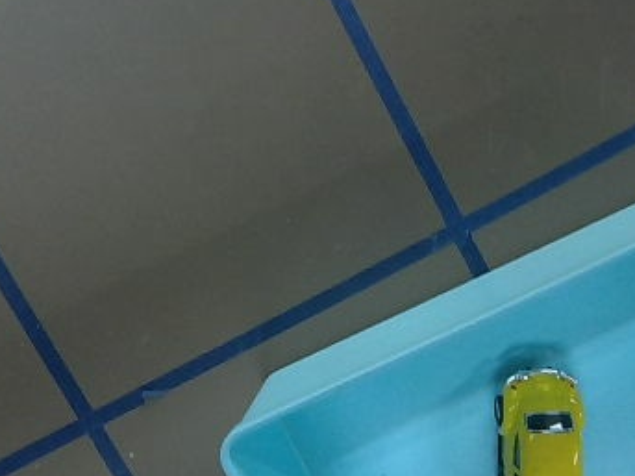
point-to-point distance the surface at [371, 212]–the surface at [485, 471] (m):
0.169
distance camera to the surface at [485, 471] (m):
0.505
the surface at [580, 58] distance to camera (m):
0.466
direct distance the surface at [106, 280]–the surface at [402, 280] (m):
0.169
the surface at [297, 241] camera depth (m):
0.489
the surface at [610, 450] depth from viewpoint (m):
0.500
